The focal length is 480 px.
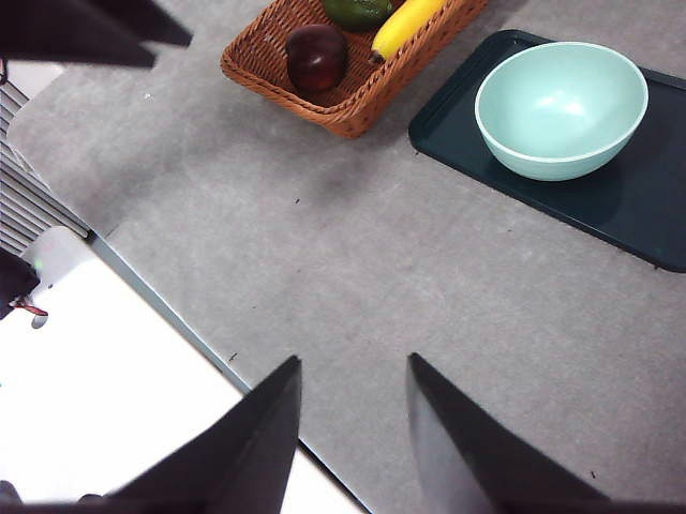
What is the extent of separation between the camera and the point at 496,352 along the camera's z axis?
345 mm

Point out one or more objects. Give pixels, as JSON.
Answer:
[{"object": "dull green fruit", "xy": [356, 12]}, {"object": "basket", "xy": [343, 90]}]

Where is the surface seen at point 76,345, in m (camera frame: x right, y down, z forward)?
(-0.257, 0.084, 0.453)

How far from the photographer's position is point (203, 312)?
17.09 inches

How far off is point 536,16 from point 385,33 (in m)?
0.160

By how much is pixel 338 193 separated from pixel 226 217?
0.116 meters

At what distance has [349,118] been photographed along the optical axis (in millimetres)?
418

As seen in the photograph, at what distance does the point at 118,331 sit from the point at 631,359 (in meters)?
0.420

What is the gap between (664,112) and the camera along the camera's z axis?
0.397 m

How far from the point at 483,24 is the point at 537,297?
1.026 feet

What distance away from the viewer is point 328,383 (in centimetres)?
36.9

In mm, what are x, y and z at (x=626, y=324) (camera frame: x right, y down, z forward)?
(187, 47, 330)

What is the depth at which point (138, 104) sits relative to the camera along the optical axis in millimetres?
614

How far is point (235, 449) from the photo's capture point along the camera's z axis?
79mm

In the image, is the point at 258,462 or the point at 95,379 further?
the point at 95,379

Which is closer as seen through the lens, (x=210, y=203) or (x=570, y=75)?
(x=570, y=75)

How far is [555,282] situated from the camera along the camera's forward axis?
1.173ft

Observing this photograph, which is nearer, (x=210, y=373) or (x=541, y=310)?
(x=541, y=310)
